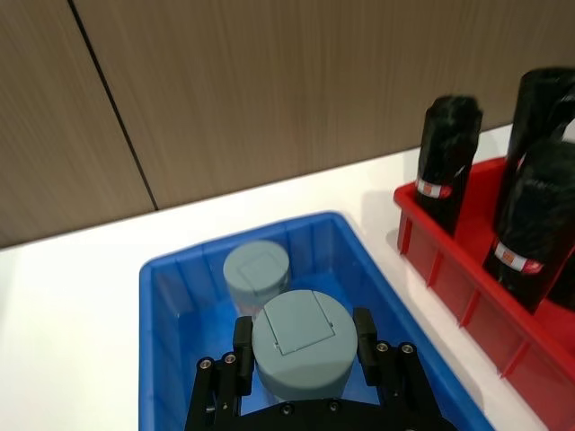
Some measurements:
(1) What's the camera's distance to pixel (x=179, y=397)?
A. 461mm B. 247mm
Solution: B. 247mm
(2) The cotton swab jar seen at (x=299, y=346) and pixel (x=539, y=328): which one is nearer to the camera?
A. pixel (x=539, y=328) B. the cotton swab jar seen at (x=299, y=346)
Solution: B. the cotton swab jar seen at (x=299, y=346)
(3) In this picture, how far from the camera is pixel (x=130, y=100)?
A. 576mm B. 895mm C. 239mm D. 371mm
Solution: D. 371mm
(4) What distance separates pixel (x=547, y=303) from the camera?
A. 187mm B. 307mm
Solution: B. 307mm
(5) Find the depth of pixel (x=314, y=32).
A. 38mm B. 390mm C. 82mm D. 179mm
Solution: B. 390mm
